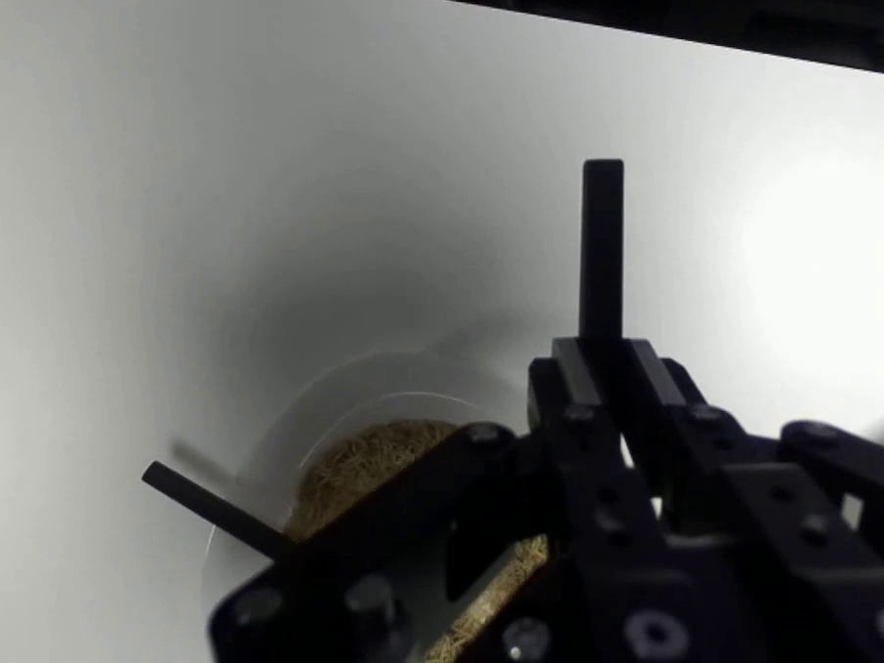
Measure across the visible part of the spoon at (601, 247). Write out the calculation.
Physical size: about 4.4 cm
Endpoints: (600, 337), (603, 159)
Size in pixels = sqrt((603 - 600)^2 + (337 - 159)^2) = 178 px
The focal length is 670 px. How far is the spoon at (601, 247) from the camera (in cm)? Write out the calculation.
Distance from the camera = focal length * physical size / size in pixels = 670 * 4.4 / 178 = 16.6 cm
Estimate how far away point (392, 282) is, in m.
0.355
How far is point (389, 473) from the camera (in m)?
0.344
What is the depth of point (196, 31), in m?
0.362
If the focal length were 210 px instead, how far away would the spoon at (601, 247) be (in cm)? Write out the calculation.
Distance from the camera = focal length * physical size / size in pixels = 210 * 4.4 / 178 = 5.2 cm
